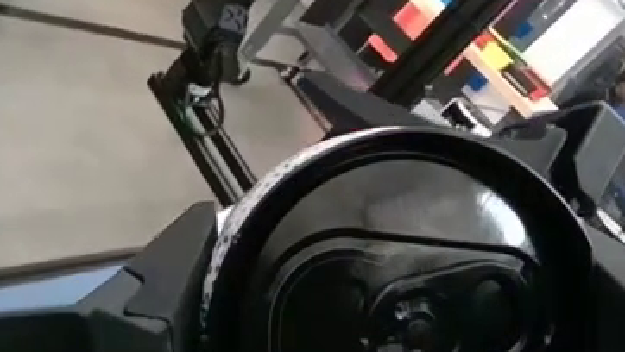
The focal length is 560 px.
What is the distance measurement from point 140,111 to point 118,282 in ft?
7.347

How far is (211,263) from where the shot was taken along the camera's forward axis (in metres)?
0.096

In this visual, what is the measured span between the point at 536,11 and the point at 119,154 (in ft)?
11.371

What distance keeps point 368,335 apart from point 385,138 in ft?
0.108

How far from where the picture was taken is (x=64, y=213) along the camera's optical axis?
1630 mm

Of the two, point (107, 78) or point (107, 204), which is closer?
point (107, 204)

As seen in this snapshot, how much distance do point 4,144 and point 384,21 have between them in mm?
2071

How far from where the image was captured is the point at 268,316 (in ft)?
0.301

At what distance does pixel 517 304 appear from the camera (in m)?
0.092

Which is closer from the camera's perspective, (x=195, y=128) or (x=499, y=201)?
(x=499, y=201)

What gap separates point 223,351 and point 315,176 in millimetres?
32

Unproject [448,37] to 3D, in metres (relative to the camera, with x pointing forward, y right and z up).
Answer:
(0.531, 0.131, 0.135)

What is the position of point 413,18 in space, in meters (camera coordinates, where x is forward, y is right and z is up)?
(3.074, 0.567, 0.885)

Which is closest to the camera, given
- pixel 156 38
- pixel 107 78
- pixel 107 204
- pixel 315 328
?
pixel 315 328

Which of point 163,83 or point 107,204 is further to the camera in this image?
point 107,204

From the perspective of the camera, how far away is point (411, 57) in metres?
0.551

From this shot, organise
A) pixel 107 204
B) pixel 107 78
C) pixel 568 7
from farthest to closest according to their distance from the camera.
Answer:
1. pixel 568 7
2. pixel 107 78
3. pixel 107 204

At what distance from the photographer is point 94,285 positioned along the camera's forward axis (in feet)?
0.240

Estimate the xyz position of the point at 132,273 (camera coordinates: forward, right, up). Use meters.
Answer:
(0.079, -0.025, -0.013)

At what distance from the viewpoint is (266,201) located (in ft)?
0.310

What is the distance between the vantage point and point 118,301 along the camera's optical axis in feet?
0.237

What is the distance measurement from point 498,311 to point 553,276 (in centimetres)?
1.3

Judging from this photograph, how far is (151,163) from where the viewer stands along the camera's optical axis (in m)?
2.034
